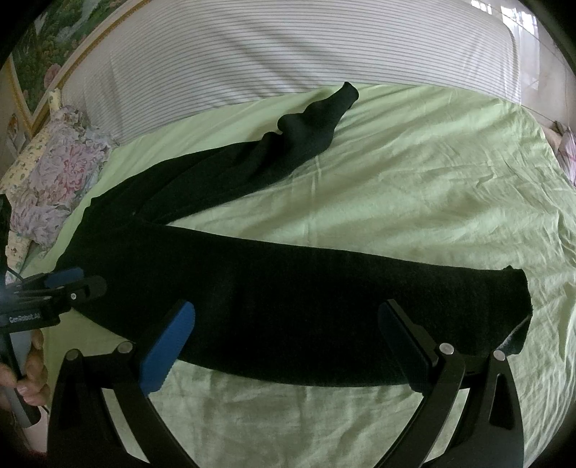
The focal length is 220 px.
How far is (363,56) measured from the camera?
277 mm

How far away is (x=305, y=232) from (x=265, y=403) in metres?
0.173

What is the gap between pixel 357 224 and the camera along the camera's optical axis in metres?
0.222

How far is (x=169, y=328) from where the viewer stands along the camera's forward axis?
82 mm

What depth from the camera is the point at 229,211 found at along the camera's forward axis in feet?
0.935

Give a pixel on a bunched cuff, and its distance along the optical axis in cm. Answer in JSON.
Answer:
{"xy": [345, 95], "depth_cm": 30.3}

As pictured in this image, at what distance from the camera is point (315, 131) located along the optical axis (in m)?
0.277

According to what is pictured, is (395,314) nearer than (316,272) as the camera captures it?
Yes

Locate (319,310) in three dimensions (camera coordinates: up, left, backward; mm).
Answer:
(-62, -29, -183)

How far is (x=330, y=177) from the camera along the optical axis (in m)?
0.278

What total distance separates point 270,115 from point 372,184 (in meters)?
0.234

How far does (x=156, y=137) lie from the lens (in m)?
0.422

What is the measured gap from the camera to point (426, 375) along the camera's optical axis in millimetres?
61

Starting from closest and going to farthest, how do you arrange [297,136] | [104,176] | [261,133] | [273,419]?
[273,419] → [297,136] → [261,133] → [104,176]

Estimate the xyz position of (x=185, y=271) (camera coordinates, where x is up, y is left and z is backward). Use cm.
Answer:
(-3.6, 11.1, -22.6)

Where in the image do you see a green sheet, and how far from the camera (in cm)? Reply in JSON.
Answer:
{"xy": [414, 187], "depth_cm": 22.8}

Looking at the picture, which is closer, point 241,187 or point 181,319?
point 181,319

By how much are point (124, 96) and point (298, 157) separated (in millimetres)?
474

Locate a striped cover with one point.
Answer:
(288, 46)

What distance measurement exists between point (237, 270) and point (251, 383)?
11.1cm

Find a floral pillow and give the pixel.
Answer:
(61, 173)
